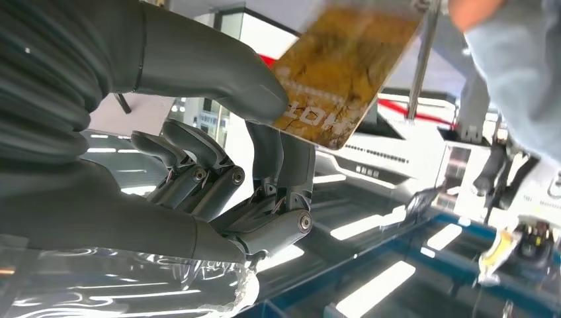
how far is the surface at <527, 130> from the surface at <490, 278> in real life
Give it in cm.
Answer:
149 centimetres
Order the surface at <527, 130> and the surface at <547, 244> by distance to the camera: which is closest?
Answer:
The surface at <527, 130>
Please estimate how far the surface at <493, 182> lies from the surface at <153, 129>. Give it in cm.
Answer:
176 centimetres
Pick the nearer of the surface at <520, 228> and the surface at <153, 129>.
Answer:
The surface at <153, 129>
